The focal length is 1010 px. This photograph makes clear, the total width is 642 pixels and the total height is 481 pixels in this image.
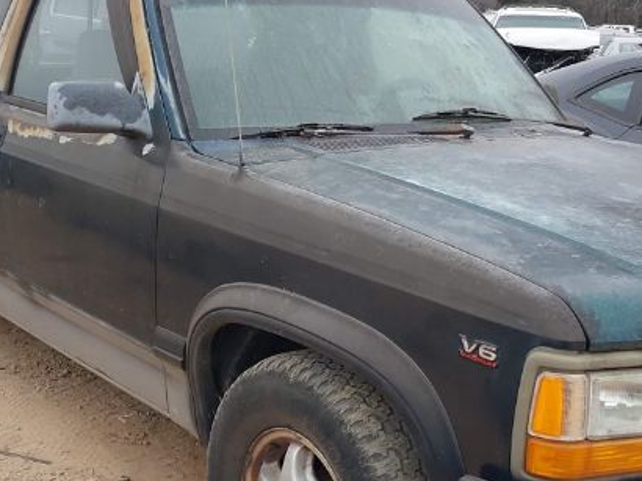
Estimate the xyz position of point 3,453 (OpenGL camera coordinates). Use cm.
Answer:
(-121, -81, -386)

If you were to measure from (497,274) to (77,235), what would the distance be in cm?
170

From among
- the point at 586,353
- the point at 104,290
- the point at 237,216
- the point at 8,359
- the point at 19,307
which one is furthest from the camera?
the point at 8,359

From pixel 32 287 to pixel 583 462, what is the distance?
232 centimetres

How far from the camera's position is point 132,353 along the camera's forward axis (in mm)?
3213

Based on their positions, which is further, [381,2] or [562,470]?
[381,2]

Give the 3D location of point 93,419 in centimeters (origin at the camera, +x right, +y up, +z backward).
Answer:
(-94, -74, -419)

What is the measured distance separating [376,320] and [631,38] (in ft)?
64.0

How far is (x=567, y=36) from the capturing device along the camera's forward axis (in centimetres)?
1811

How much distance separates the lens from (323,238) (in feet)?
7.98

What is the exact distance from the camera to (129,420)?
13.7 ft

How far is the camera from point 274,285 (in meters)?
2.55

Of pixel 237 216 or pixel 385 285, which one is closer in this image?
pixel 385 285

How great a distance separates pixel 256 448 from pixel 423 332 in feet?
2.34

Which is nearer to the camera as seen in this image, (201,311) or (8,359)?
(201,311)

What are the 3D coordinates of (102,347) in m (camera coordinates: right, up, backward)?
(-0.73, -0.36, -3.39)

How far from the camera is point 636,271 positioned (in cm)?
211

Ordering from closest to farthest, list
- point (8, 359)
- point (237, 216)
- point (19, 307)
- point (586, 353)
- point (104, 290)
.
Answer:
point (586, 353)
point (237, 216)
point (104, 290)
point (19, 307)
point (8, 359)

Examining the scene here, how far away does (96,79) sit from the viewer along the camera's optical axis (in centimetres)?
344

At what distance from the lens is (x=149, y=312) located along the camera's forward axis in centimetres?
304

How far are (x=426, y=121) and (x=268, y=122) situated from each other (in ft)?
1.88

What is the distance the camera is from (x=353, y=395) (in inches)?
93.0

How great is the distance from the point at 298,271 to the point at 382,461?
1.69ft
